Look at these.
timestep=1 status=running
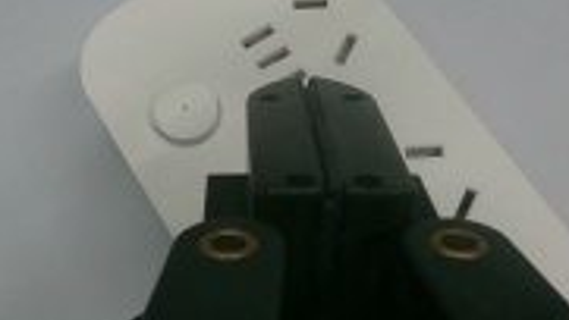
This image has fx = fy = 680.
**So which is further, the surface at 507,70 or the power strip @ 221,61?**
surface at 507,70

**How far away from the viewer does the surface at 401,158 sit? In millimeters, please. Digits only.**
92

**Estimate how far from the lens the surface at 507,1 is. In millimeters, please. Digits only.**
189

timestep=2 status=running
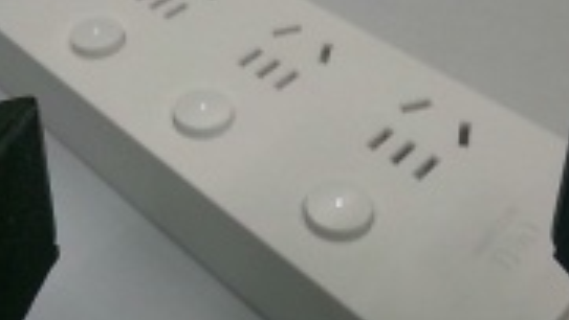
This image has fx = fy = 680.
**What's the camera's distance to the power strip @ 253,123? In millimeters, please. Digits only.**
162

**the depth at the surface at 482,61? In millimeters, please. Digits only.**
223

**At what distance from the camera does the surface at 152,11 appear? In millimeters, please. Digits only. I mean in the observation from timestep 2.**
191

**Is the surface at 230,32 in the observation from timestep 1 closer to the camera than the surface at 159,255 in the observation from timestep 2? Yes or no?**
Yes.

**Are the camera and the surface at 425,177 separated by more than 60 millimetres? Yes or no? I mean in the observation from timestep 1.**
Yes.

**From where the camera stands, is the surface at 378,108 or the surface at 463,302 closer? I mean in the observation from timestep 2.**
surface at 463,302

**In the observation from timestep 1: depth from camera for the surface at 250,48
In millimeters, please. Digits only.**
150

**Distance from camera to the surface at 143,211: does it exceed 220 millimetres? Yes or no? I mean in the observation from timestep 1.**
No.

